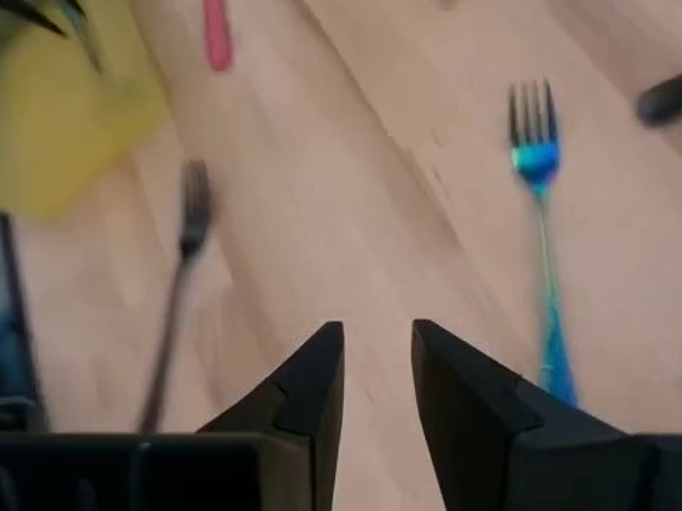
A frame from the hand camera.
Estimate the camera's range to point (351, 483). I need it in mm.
249 mm.
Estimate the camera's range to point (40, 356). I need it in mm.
373 mm.
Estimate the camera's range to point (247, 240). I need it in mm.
315 mm.
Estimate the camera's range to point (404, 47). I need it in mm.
301 mm.
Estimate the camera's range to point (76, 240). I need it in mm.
389 mm.
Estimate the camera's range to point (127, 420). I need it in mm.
321 mm.
